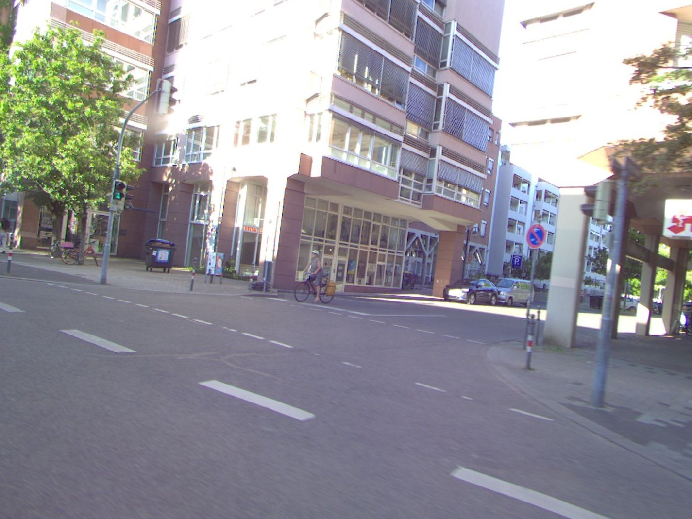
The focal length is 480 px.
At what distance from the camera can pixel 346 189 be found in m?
23.6

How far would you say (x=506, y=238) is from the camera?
59103mm

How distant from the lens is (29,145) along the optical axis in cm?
1919

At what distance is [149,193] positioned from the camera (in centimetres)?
3162

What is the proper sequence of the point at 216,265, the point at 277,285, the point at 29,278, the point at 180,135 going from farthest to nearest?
the point at 180,135 > the point at 277,285 > the point at 216,265 > the point at 29,278

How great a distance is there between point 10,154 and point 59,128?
11.9 ft

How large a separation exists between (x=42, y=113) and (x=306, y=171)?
1207cm

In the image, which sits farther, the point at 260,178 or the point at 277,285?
the point at 260,178

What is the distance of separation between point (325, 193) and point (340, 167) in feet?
6.20

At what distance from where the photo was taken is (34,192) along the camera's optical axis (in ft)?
86.2

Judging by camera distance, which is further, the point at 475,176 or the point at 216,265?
the point at 475,176

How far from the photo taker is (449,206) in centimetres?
2860

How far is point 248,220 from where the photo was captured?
26.3 meters

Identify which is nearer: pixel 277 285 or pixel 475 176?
pixel 277 285

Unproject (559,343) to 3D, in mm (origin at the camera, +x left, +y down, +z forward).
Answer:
(-5829, 2203, 12822)

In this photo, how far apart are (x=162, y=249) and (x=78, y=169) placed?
478 centimetres

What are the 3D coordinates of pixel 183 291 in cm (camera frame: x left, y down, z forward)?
(524, 98, 1570)

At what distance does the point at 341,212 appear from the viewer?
30.4 metres

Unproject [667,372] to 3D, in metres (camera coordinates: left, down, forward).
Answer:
(-7.16, 2.41, 10.39)

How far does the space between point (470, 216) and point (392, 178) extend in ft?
26.2

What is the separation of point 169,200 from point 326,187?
1158 cm

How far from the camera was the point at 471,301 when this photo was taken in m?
28.8

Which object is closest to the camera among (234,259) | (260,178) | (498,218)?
(260,178)
